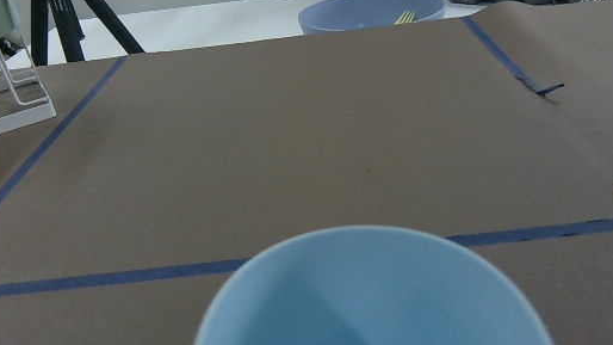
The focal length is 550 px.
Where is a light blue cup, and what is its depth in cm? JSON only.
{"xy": [361, 325], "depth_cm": 17.6}
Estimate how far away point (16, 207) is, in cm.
37.8
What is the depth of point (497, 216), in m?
0.310
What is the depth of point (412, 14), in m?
0.789
